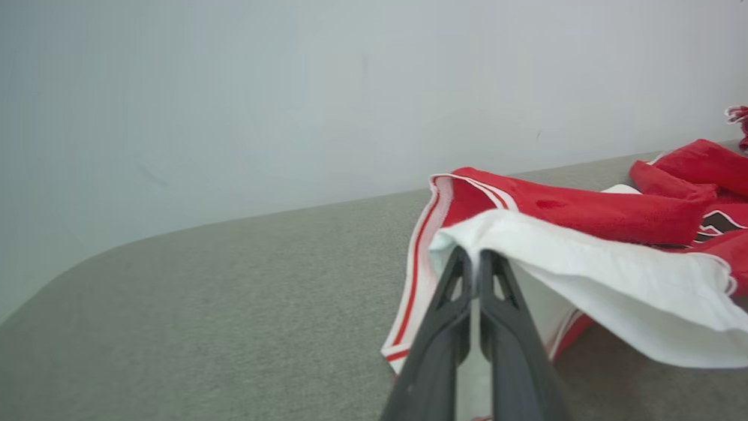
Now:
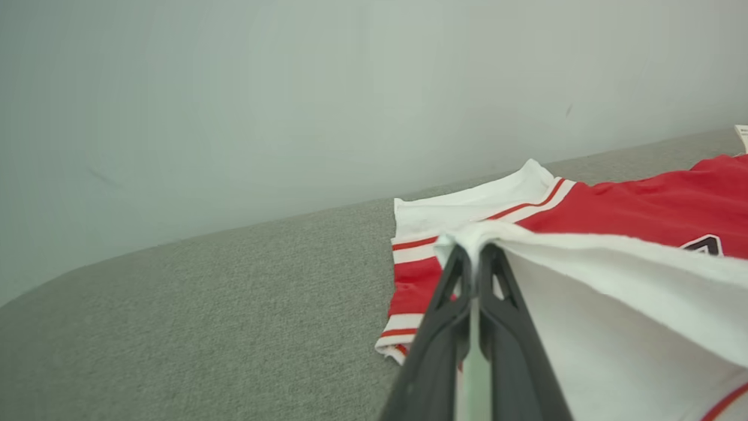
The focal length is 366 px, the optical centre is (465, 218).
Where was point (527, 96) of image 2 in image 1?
[500, 117]
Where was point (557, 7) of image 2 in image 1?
[523, 47]
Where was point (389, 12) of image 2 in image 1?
[387, 49]
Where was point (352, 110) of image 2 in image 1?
[355, 123]
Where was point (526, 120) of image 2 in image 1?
[500, 137]
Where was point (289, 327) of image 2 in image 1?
[289, 255]
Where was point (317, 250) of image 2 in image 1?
[315, 215]
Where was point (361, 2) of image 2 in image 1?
[365, 41]
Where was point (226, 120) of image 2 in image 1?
[258, 127]
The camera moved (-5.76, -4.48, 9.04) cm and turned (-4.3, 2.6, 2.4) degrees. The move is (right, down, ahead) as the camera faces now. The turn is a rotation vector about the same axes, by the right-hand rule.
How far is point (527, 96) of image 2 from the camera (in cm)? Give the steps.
In image 1: (500, 117)
Lens distortion: small
Corrected for the turn = (500, 117) rotated by (4.3, -2.6, -2.4) degrees = (479, 86)
Disparity in x = 479 - 527 = -48 px
Pixels from centre = 479 - 465 = 14 px
Depth = (focal length * move right - pixels from centre * move ahead) / disparity = (366 * (-5.76) - 14 * 9.04) / (-48) = (-2108.16 - 126.56) / (-48) = -2234.72 / (-48) = 46.6 cm
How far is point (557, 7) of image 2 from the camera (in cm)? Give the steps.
In image 1: (523, 47)
Lens distortion: small
Corrected for the turn = (523, 47) rotated by (4.3, -2.6, -2.4) degrees = (500, 11)
Disparity in x = 500 - 557 = -57 px
Pixels from centre = 500 - 465 = 35 px
Depth = (focal length * move right - pixels from centre * move ahead) / disparity = (366 * (-5.76) - 35 * 9.04) / (-57) = (-2108.16 - 316.4) / (-57) = -2424.56 / (-57) = 42.5 cm
